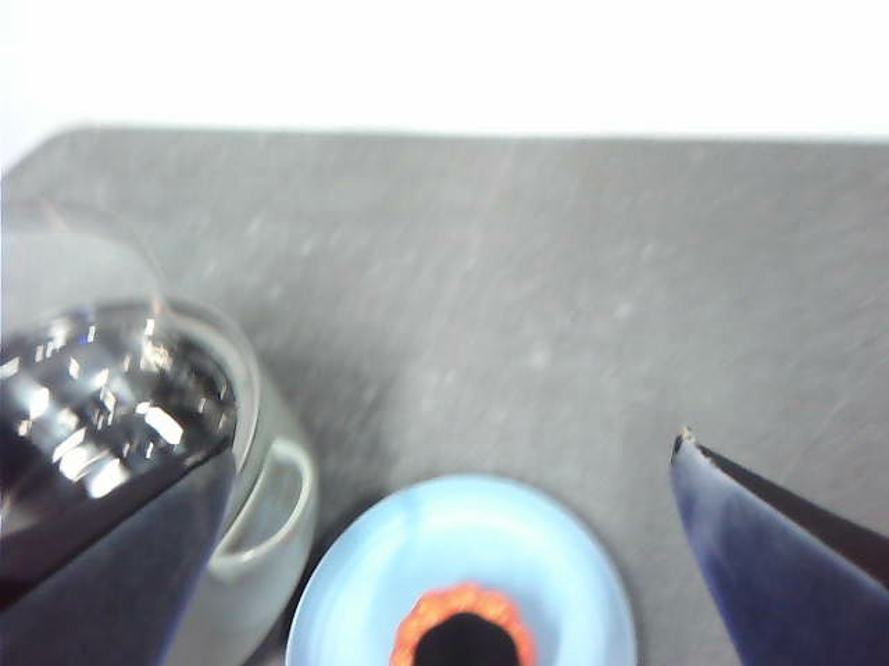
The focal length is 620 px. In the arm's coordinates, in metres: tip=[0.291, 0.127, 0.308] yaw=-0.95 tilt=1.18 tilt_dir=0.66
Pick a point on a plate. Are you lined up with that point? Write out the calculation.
Plate: at (554, 557)
Going straight down, the gripper lands: below the image
Offset right in the image ≈ 0.038 m
Offset up in the image ≈ 0.112 m
Image right, in the arm's axes = (cos(yaw), sin(yaw)) = (cos(-0.95), sin(-0.95)) = (0.582, -0.813)
Image up, in the arm's axes = (-sin(yaw), cos(yaw)) = (0.813, 0.582)
Move = offset right * image right + offset up * image up = 0.038 * (0.582, -0.813) + 0.112 * (0.813, 0.582) = (0.113, 0.034) m
Goal = tip + move = (0.291, 0.127) + (0.113, 0.034) = (0.404, 0.161) m
Distance to move = sqrt(0.113^2 + 0.034^2) = 0.118 m
Lined up (within 0.02 m)? 0.118 >= 0.02, so no
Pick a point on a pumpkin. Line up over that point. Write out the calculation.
Pumpkin: at (464, 600)
Going straight down, the gripper lands: below the image
Offset right in the image ≈ -0.016 m
Offset up in the image ≈ 0.068 m
Image right, in the arm's axes = (cos(yaw), sin(yaw)) = (cos(-0.95), sin(-0.95)) = (0.582, -0.813)
Image up, in the arm's axes = (-sin(yaw), cos(yaw)) = (0.813, 0.582)
Move = offset right * image right + offset up * image up = -0.016 * (0.582, -0.813) + 0.068 * (0.813, 0.582) = (0.046, 0.053) m
Goal = tip + move = (0.291, 0.127) + (0.046, 0.053) = (0.337, 0.180) m
Distance to move = sqrt(0.046^2 + 0.053^2) = 0.070 m
Lined up to begin with (within 0.02 m)? 0.070 >= 0.02, so no
